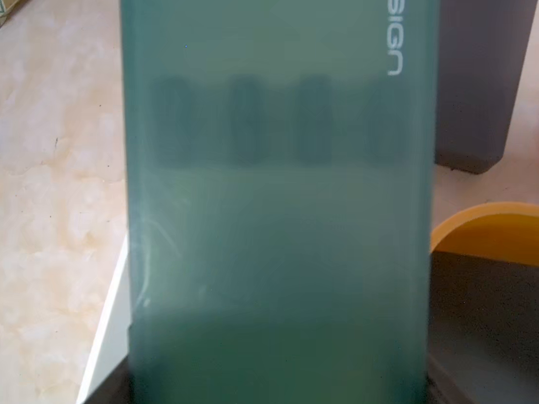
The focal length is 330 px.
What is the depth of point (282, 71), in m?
0.076
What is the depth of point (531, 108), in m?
0.236
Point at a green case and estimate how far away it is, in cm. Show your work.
Location: (280, 0)
Edges: (128, 194), (430, 194)
Apparent size = 430 - 128 = 302 px
Real size: about 7.4 cm
Distance = focal length * real size / apparent size = 330 * 7.4 / 302 = 8.1 cm
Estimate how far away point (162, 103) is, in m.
0.077
